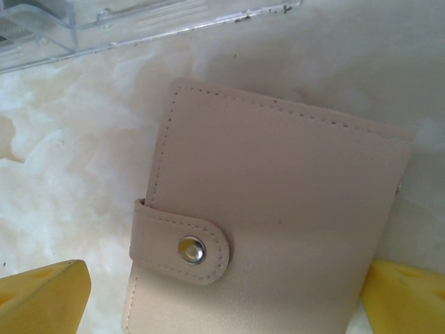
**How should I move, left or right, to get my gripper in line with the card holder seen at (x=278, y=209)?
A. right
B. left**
A. right

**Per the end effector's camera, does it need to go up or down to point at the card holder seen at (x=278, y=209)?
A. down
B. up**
B. up

